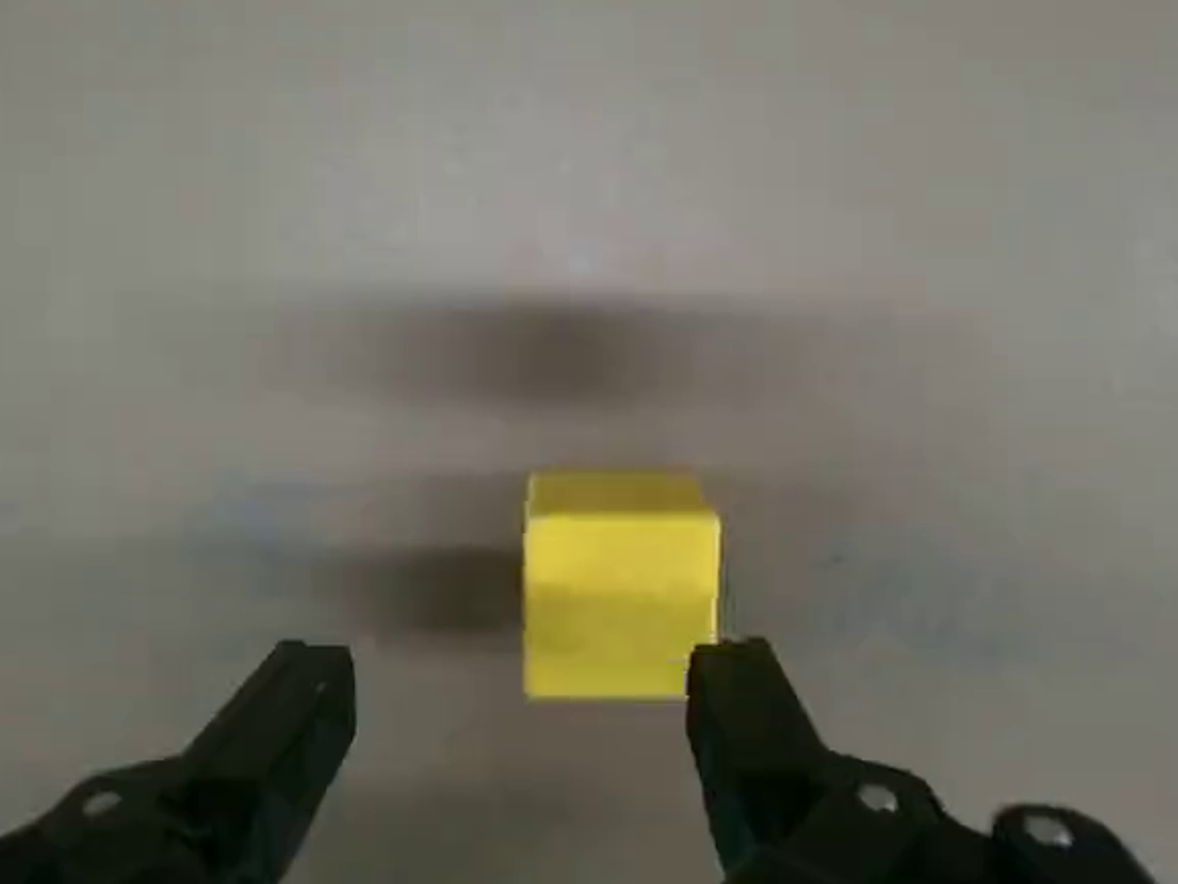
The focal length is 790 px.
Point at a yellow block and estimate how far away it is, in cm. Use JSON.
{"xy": [621, 544], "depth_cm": 19.8}
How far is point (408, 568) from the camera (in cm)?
24.7
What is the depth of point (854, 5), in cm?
22.6
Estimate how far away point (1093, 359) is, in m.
0.245
